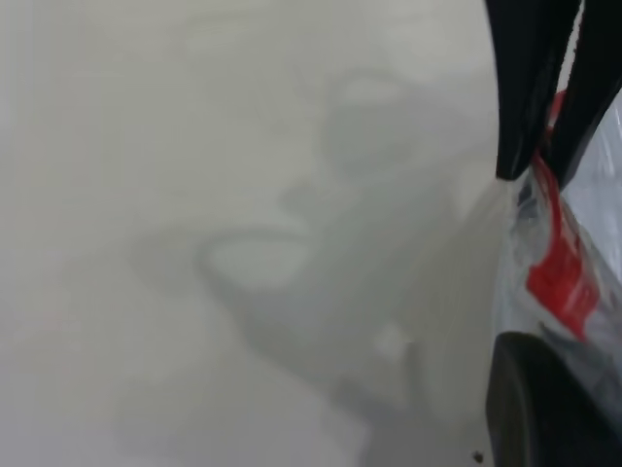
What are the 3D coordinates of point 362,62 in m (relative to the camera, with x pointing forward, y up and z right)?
(0.405, 0.121, 0.031)

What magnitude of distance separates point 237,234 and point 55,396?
0.372 feet

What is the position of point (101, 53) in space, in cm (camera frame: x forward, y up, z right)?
(39.3, 12.2, -14.1)

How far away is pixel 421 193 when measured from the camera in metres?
0.339

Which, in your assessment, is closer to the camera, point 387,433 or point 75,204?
point 387,433

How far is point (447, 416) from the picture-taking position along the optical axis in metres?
0.261

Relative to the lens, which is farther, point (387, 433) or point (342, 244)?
point (342, 244)

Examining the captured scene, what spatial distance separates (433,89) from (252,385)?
23.3 cm

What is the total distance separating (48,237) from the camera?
0.305m

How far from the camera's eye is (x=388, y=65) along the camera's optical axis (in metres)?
0.404

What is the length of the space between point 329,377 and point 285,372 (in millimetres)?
20

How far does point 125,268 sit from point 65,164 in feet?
0.265

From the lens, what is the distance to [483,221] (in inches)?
12.97

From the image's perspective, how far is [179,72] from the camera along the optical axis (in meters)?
0.387

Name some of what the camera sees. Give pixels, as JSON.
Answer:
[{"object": "bag", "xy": [534, 199]}]

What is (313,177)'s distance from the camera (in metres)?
0.341

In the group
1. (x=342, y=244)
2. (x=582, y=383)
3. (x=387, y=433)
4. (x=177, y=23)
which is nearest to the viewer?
(x=582, y=383)

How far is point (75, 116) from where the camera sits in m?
0.358
